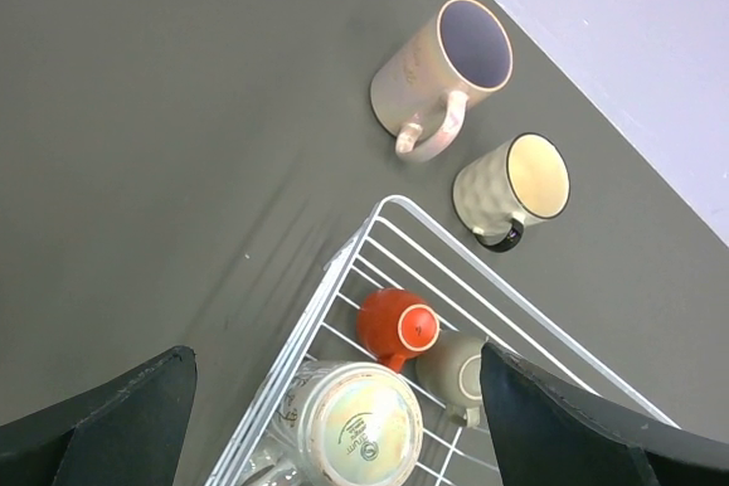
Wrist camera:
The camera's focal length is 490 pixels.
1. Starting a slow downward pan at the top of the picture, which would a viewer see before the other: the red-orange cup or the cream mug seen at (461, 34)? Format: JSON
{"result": "the cream mug"}
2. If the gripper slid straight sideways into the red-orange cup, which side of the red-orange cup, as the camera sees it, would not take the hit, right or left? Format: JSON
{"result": "right"}
